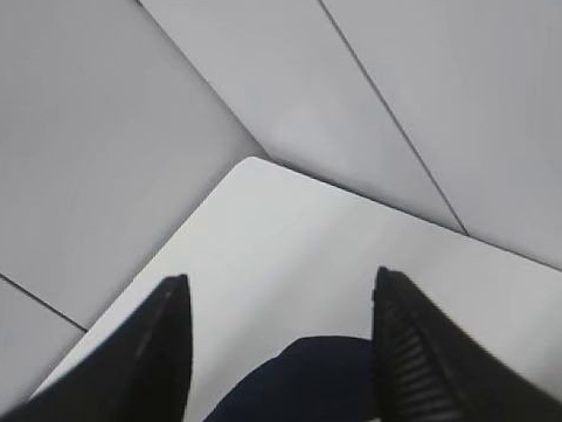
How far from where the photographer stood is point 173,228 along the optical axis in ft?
2.779

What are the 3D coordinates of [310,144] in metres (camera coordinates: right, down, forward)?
(0.034, -0.079, 0.672)

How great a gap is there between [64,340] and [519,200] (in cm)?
64.0

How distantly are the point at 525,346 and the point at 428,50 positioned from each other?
23.1 centimetres

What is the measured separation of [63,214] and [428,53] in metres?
0.565

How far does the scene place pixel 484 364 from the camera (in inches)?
3.33

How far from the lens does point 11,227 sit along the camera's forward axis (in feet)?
2.370

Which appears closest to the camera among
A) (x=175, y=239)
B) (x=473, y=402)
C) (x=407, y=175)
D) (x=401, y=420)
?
(x=473, y=402)

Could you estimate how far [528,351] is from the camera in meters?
0.421

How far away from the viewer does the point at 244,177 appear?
0.829 meters

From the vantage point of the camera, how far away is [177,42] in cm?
75.6

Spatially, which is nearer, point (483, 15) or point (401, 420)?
point (401, 420)

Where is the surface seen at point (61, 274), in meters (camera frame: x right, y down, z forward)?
(-0.293, 0.084, 0.774)

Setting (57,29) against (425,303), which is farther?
(57,29)

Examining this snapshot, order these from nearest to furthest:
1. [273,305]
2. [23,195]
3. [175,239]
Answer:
[273,305] < [23,195] < [175,239]

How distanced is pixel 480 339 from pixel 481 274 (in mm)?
60

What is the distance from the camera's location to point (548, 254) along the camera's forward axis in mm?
439

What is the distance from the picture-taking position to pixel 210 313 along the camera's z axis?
675 mm

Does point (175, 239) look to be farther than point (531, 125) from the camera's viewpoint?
Yes

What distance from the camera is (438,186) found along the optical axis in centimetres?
48.9

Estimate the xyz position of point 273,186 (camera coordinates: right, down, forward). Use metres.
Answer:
(-0.009, -0.033, 0.766)
